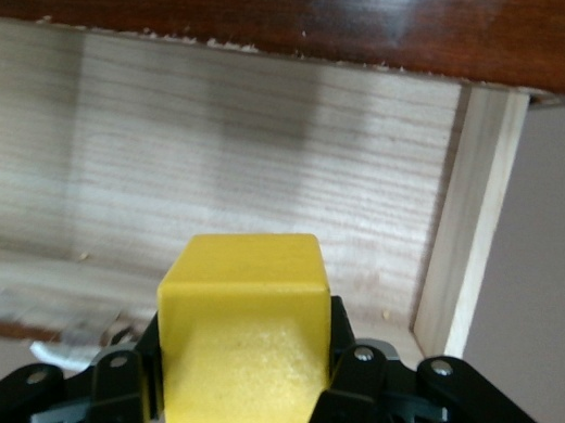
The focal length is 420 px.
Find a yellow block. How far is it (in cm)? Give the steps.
Position in the image: (245, 298)
Endpoints: (160, 329), (329, 329)
Span in pixels = 329 - 160 = 169 px
Real span ≈ 5.0 cm
Distance = focal length * real span / span in pixels = 420 * 5.0 / 169 = 12.4 cm
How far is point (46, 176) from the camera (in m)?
0.270
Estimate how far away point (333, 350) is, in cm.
12.1
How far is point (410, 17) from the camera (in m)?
0.144
